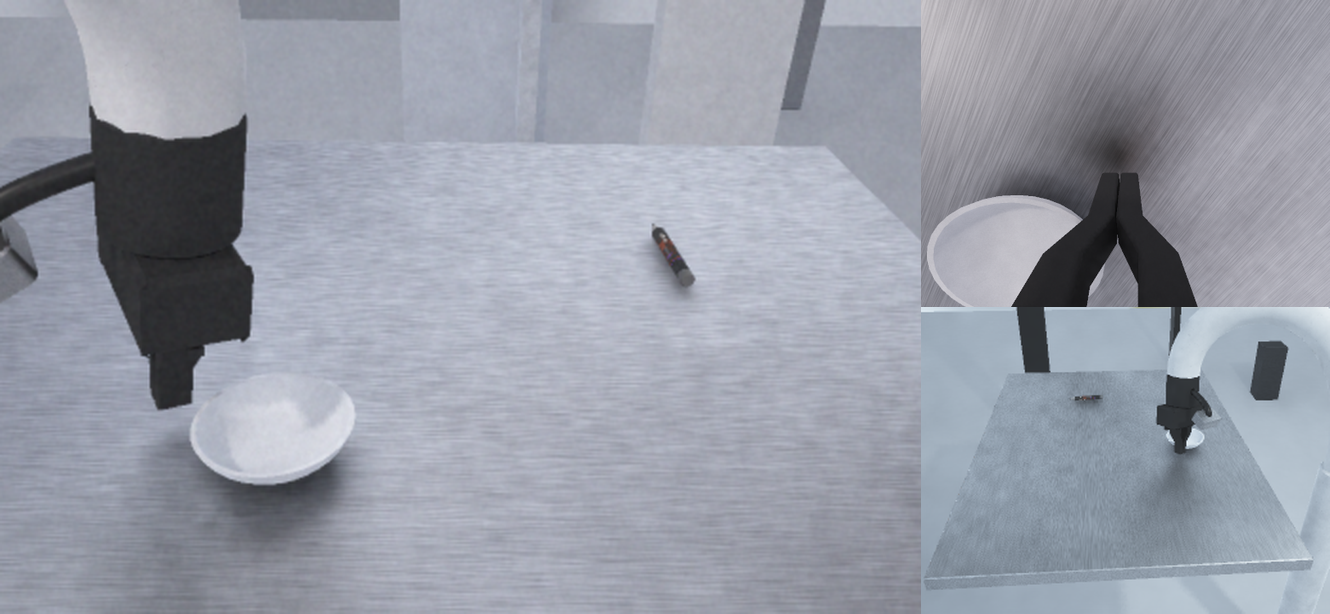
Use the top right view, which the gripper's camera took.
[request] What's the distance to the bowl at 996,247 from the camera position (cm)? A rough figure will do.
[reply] 15 cm
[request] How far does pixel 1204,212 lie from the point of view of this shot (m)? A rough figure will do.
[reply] 0.16 m
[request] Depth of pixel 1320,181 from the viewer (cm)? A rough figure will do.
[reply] 15 cm
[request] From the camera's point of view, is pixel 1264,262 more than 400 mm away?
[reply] No
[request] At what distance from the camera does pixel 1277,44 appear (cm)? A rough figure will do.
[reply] 12 cm
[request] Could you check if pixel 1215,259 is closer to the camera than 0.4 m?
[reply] Yes
